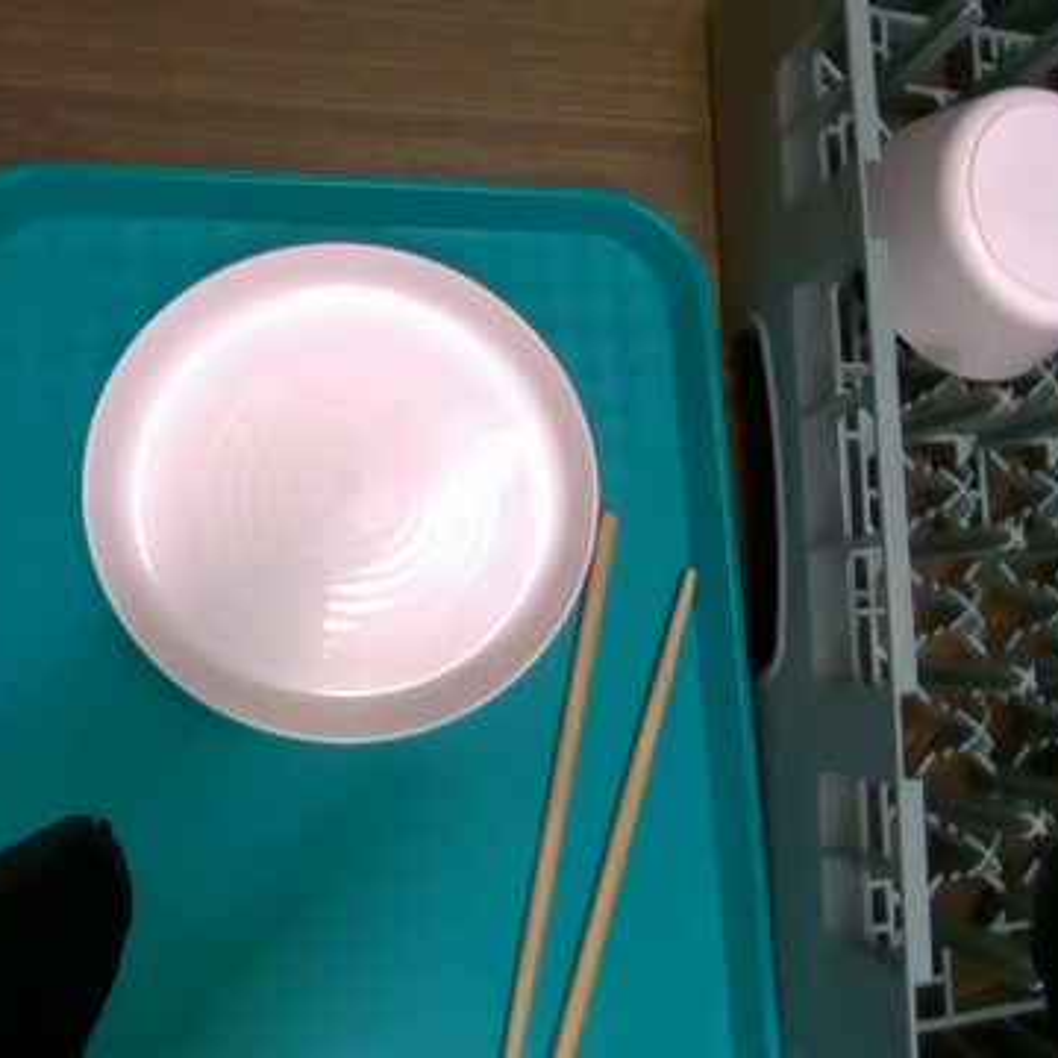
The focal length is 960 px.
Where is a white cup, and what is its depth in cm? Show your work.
Location: (1003, 180)
Endpoints: (976, 100), (1043, 356)
Apparent size = √((1043 - 976)² + (356 - 100)²) = 265 px
True size ≈ 10.3 cm
Depth = focal length × true size / apparent size = 960 × 10.3 / 265 = 37.3 cm
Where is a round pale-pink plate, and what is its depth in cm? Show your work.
Location: (342, 498)
Endpoints: (86, 493), (598, 493)
Apparent size = 598 - 86 = 512 px
True size ≈ 18.7 cm
Depth = focal length × true size / apparent size = 960 × 18.7 / 512 = 35.1 cm
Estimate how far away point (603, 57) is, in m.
0.427
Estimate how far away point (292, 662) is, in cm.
35.7
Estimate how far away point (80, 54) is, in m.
0.362
